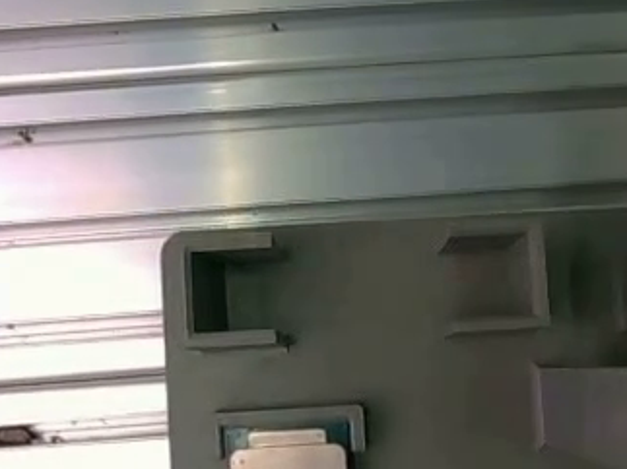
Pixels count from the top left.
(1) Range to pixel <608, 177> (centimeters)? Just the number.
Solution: 30.8
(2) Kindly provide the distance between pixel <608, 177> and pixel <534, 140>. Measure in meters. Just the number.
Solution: 0.034
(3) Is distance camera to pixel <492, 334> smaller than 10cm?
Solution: no
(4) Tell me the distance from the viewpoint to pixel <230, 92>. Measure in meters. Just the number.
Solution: 0.324
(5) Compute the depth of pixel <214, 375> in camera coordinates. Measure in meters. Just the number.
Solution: 0.298
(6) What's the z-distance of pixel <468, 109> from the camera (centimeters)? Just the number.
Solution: 31.7
